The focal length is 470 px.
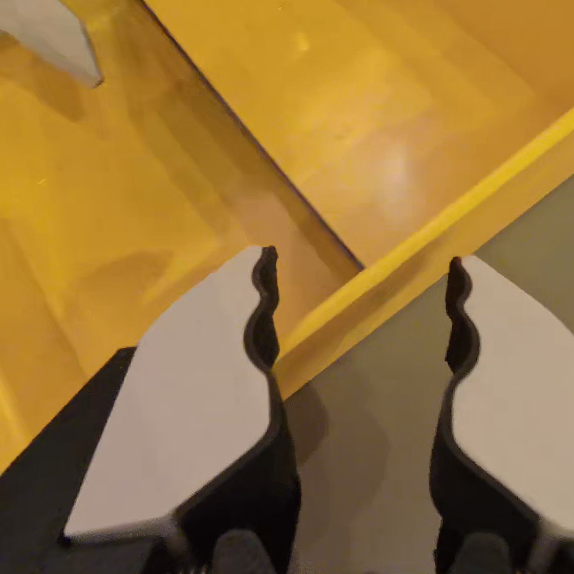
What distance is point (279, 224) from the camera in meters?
0.240

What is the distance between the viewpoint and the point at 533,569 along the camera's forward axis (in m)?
0.060

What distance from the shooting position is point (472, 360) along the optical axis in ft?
0.275

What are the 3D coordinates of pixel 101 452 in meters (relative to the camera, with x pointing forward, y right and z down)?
(0.075, -0.026, 0.025)

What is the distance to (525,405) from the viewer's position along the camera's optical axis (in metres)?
0.073

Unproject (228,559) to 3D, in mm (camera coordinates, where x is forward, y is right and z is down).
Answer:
(58, -6, 33)

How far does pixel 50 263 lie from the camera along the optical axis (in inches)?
10.65

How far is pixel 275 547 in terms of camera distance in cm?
20.0

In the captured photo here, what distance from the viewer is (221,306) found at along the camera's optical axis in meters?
0.105

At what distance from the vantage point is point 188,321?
0.101 metres

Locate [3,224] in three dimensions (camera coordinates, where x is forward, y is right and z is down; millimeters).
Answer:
(276, -145, -32)

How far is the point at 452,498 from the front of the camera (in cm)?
7.0
